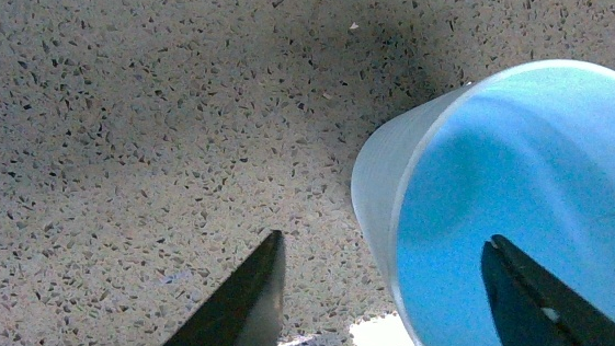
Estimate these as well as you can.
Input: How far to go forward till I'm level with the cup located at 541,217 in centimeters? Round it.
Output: 4
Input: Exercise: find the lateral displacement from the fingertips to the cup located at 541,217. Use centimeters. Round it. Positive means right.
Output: 6
